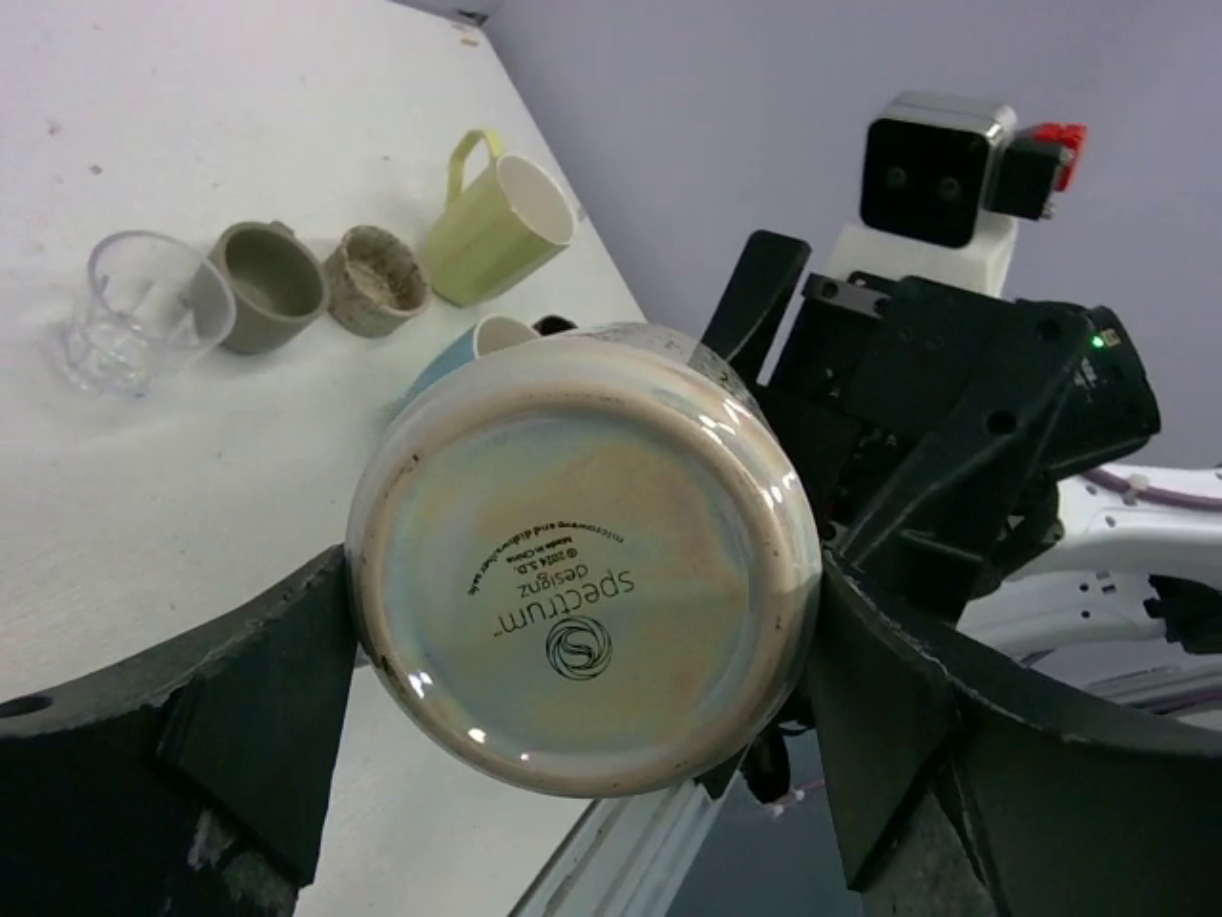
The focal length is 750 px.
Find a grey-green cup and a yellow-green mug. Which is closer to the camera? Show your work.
Grey-green cup: pixel (264, 285), depth ≈ 45.5 cm
Yellow-green mug: pixel (493, 218), depth ≈ 54.9 cm
Depths: 45.5 < 54.9
Closer to the camera: grey-green cup
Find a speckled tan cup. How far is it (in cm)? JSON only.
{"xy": [377, 283], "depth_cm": 54.6}
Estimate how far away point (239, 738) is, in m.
0.09
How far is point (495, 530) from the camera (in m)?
0.13
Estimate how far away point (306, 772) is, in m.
0.12
